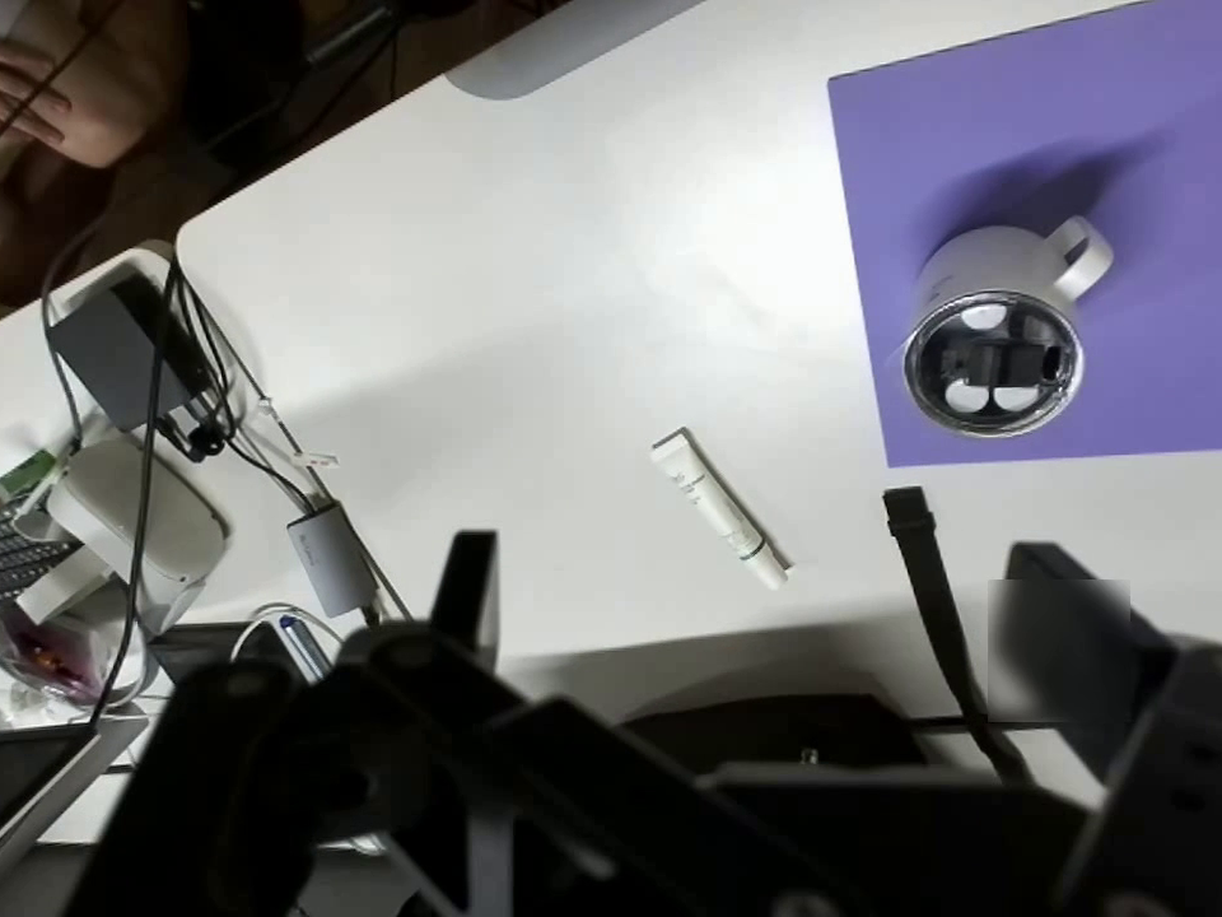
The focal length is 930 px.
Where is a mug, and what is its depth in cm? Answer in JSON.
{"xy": [996, 348], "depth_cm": 47.7}
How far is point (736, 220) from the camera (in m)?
0.59
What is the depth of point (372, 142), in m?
0.65
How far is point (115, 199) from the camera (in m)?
1.31
